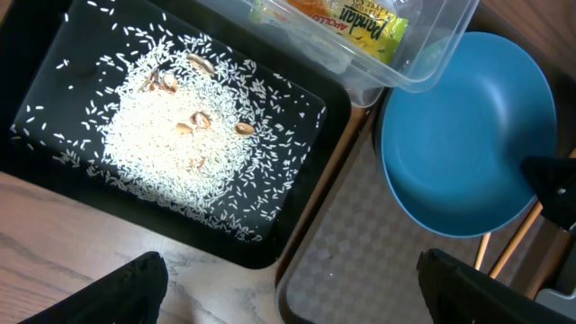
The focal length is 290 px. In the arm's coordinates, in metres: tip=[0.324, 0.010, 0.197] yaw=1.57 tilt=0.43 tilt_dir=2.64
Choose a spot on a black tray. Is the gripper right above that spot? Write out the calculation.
Black tray: at (34, 18)
Spot straight below the gripper: (244, 180)
Error right in the image ≈ -0.168 m
Error up in the image ≈ 0.135 m
Image right, in the arm's axes = (cos(yaw), sin(yaw)) = (cos(1.57), sin(1.57)) = (0.001, 1.000)
Image up, in the arm's axes = (-sin(yaw), cos(yaw)) = (-1.000, 0.001)
Move = error right × image right + error up × image up = -0.168 × (0.001, 1.000) + 0.135 × (-1.000, 0.001) = (-0.135, -0.168) m
New position = tip + move = (0.324, 0.010) + (-0.135, -0.168) = (0.189, -0.158) m
Distance to move = √((-0.135)² + (-0.168)²) = 0.216 m
Lined up (within 0.02 m)? 0.216 ≥ 0.02, so no
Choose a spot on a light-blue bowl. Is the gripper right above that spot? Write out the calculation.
Light-blue bowl: at (461, 130)
Spot straight below the gripper: (244, 180)
Error right in the image ≈ 0.247 m
Error up in the image ≈ 0.054 m
Image right, in the arm's axes = (cos(yaw), sin(yaw)) = (cos(1.57), sin(1.57)) = (0.001, 1.000)
Image up, in the arm's axes = (-sin(yaw), cos(yaw)) = (-1.000, 0.001)
Move = error right × image right + error up × image up = 0.247 × (0.001, 1.000) + 0.054 × (-1.000, 0.001) = (-0.054, 0.247) m
New position = tip + move = (0.324, 0.010) + (-0.054, 0.247) = (0.270, 0.257) m
Distance to move = √((-0.054)² + 0.247²) = 0.253 m
Lined up (within 0.02 m)? 0.253 ≥ 0.02, so no
